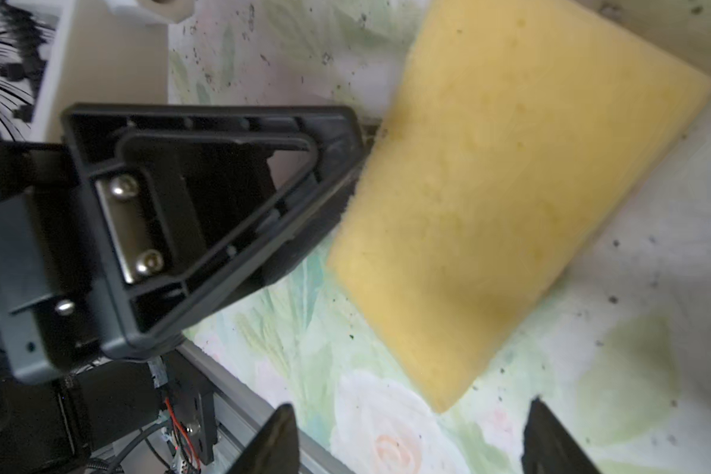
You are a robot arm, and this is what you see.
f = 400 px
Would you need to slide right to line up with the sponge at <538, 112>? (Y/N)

Y.

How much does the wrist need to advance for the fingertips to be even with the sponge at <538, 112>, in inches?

1.3 in.

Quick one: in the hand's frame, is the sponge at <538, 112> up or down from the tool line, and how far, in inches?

Up 2.4 in.

